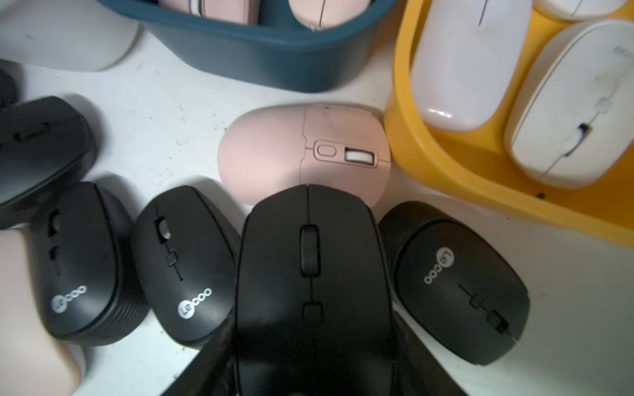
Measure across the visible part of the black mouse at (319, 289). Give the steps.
Physical size ~ 5.3 cm
Endpoints: (237, 290), (388, 289)
Size in pixels = sqrt((388 - 237)**2 + (290 - 289)**2) = 151 px
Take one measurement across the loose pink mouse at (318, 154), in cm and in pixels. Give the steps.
Physical size ~ 10.1 cm
Endpoints: (218, 153), (390, 155)
Size in pixels = sqrt((390 - 218)**2 + (155 - 153)**2) = 172 px
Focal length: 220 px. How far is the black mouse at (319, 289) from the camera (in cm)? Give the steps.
Distance from the camera = focal length * physical size / size in pixels = 220 * 5.3 / 151 = 7.7 cm
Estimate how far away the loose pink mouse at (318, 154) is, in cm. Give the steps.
Distance from the camera = focal length * physical size / size in pixels = 220 * 10.1 / 172 = 12.9 cm
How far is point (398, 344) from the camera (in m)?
0.08
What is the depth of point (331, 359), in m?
0.07
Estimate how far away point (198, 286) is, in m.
0.12
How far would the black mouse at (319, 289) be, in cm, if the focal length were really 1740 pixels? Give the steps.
Distance from the camera = focal length * physical size / size in pixels = 1740 * 5.3 / 151 = 61.1 cm
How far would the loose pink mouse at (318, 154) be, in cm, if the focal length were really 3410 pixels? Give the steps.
Distance from the camera = focal length * physical size / size in pixels = 3410 * 10.1 / 172 = 200.2 cm
